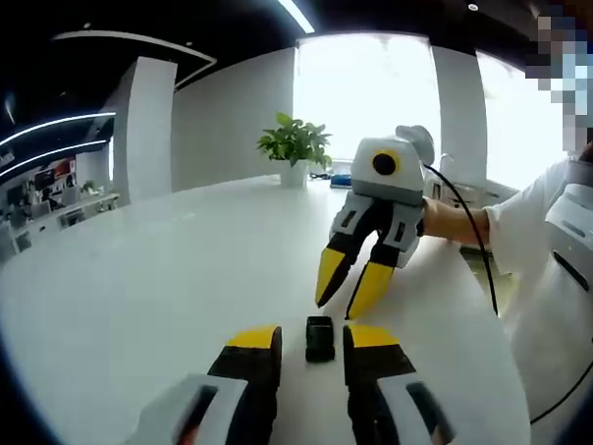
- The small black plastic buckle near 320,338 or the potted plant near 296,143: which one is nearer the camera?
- the small black plastic buckle
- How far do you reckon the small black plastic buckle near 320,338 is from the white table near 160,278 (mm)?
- ~197 mm
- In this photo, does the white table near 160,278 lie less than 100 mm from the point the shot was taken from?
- nope
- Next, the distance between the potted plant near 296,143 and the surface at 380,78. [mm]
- ~1836 mm
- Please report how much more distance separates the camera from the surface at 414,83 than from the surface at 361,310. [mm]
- ~1524 mm
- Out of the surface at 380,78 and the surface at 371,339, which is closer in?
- the surface at 371,339
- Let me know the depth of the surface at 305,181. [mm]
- ~1018 mm
